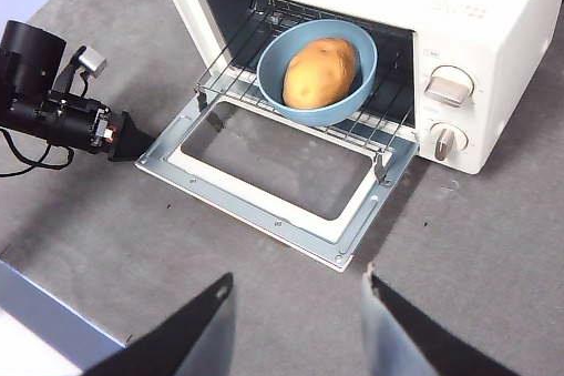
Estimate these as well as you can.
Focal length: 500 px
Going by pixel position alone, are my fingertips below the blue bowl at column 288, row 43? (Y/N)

Y

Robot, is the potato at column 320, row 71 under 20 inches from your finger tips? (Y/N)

Y

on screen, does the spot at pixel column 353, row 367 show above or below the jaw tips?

below

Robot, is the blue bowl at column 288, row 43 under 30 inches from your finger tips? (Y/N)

Y

